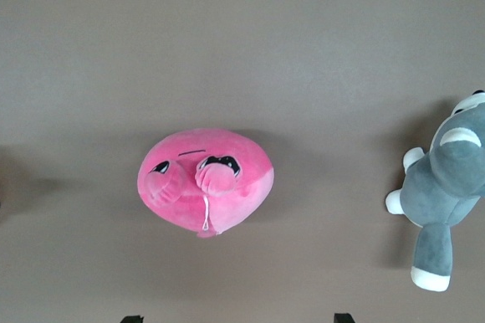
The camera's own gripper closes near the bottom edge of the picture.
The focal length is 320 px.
Give the sideways, vertical and forward/back distances from the fingertips to the pink toy near (205, 177).
Answer: Left: 46 mm; up: 64 mm; forward: 192 mm
